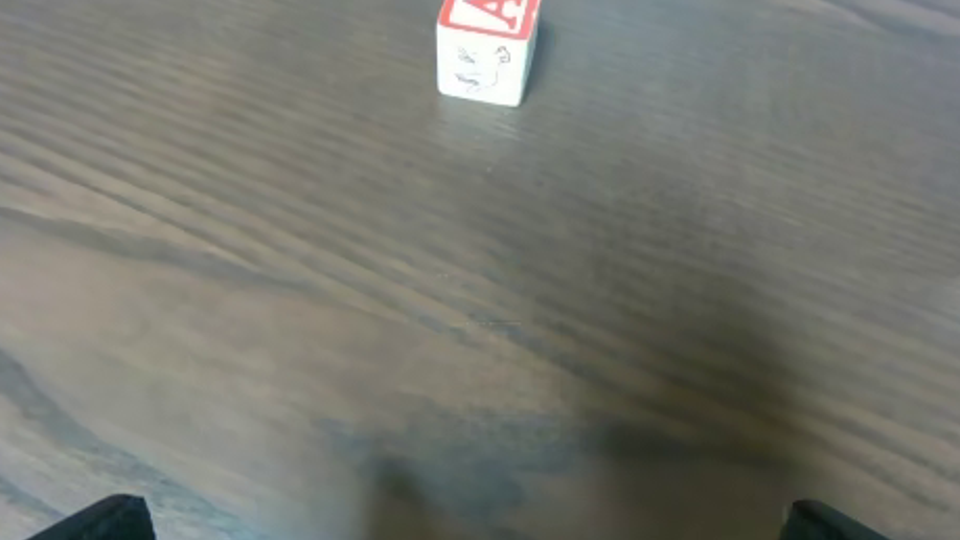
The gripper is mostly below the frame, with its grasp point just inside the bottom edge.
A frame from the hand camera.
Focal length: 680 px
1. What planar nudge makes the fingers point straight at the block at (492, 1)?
Right by 1.1cm / up by 6.1cm.
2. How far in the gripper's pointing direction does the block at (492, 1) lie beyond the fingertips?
Approx. 17.1cm.
